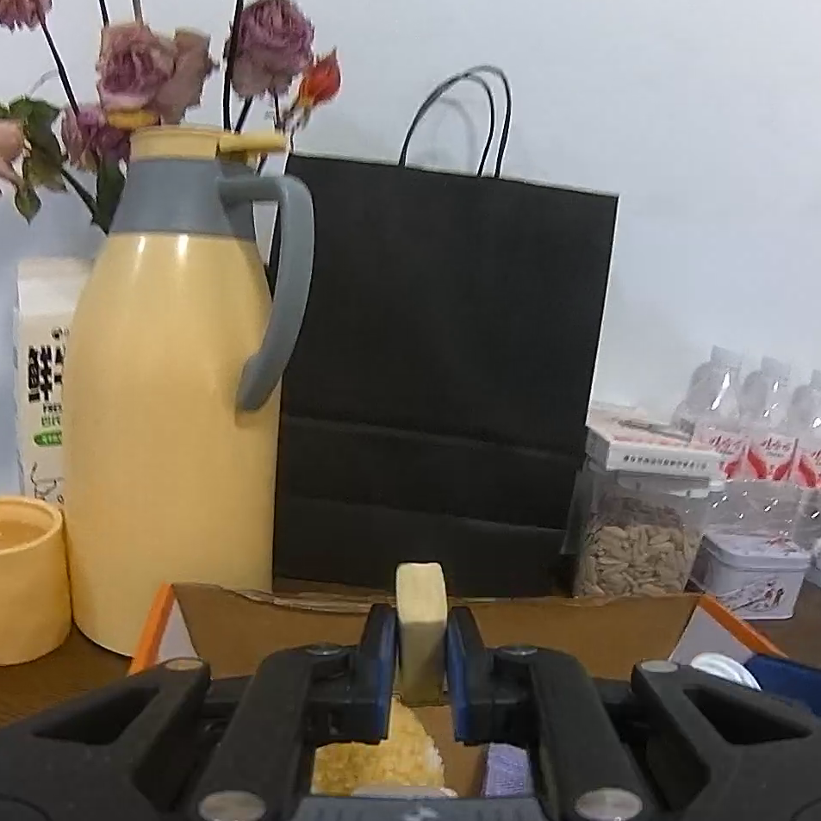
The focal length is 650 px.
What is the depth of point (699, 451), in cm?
44.8
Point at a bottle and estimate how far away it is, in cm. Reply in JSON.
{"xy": [706, 413], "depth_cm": 57.3}
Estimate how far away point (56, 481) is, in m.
0.411
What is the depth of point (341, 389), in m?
0.477
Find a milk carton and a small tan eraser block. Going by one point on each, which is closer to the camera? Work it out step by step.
Milk carton: at (50, 284), depth ≈ 39.5 cm
Small tan eraser block: at (424, 603), depth ≈ 13.3 cm
Compare the depths: 13.3 < 39.5
Answer: small tan eraser block
